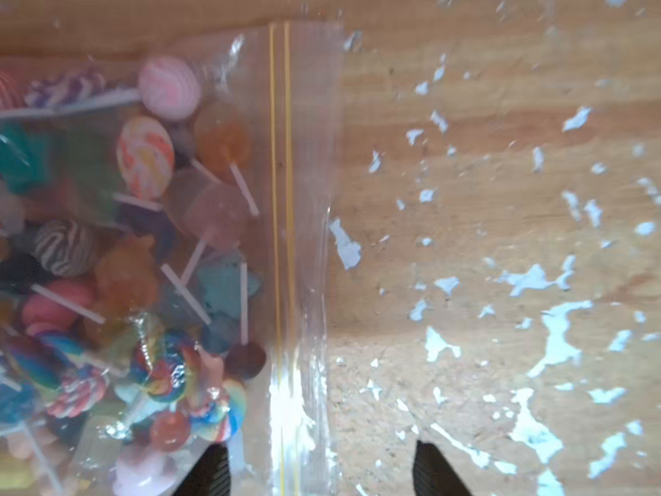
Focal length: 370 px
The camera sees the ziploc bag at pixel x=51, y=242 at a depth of 0.15 meters.
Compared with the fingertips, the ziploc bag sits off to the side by 0.11 meters left.
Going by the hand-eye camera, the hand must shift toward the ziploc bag up.
